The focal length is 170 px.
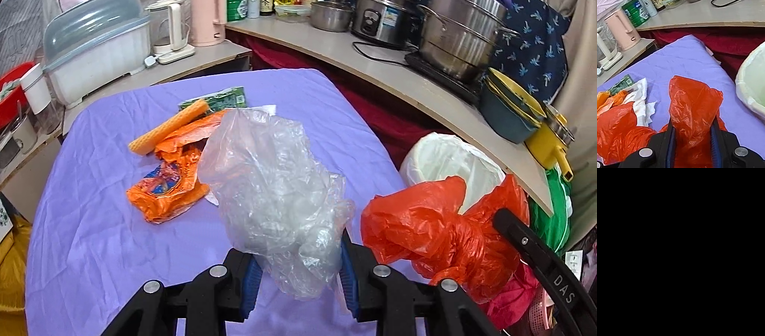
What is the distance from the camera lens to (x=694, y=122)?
0.10 m

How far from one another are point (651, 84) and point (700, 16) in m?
0.37

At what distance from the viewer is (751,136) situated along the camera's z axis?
9.79 inches

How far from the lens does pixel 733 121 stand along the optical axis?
288 mm

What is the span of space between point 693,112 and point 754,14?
1.561 feet

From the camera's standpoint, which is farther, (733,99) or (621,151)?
(733,99)

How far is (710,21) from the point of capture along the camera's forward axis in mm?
575

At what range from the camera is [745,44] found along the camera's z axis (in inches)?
23.08

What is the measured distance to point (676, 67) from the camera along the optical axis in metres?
0.51

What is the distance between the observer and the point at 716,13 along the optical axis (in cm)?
60.9

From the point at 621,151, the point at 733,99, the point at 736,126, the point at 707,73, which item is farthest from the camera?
the point at 707,73

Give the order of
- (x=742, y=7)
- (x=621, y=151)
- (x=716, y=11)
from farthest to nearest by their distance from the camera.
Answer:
(x=716, y=11) → (x=742, y=7) → (x=621, y=151)

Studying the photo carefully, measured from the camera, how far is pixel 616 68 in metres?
0.86

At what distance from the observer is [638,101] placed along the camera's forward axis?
0.43 metres

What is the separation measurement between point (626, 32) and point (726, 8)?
60.7 centimetres

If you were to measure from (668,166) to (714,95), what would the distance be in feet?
0.21

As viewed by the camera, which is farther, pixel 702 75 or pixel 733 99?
pixel 702 75

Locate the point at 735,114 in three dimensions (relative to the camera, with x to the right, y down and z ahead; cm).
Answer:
(9.8, 5.5, 29.6)

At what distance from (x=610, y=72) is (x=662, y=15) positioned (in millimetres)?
472

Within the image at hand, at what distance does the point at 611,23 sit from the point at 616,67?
0.28 meters

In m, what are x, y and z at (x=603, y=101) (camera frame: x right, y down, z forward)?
(-0.213, 0.048, 0.439)

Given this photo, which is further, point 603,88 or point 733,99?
point 603,88

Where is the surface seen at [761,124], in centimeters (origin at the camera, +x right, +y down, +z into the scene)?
(13.2, 6.9, 25.6)
